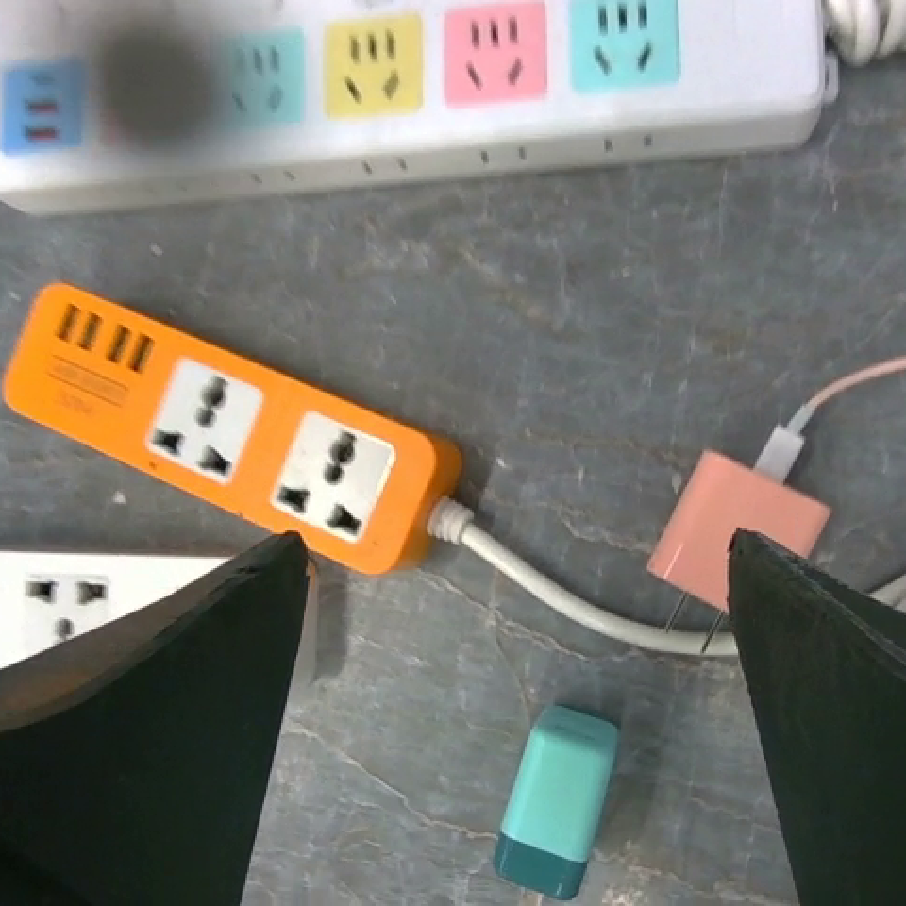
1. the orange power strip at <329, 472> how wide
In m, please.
0.048
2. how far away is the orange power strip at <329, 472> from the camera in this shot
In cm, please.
26.6
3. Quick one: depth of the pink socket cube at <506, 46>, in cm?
26.4
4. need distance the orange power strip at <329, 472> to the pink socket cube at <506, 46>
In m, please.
0.150
